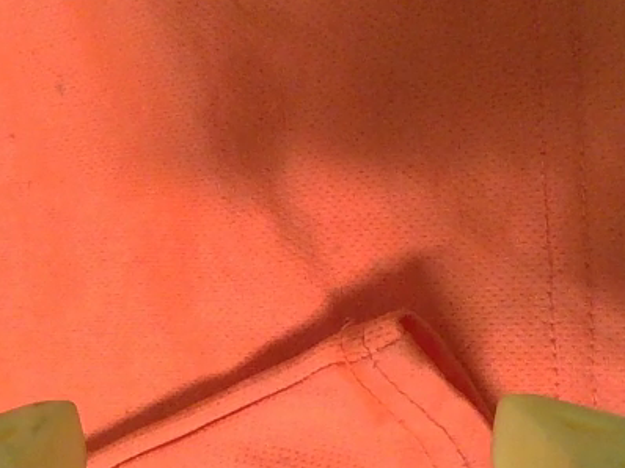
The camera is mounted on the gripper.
how far do I still have to push forward to be even with the orange t-shirt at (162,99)
Answer in inches.
Approximately 2.9 inches

Looking at the wrist camera feed, what's the up/down separation between the orange t-shirt and the gripper's pointing line? Answer in inches.
1.2 inches up

Exercise: find the lateral displacement from the fingertips to the orange t-shirt. Answer in inches.
1.1 inches left

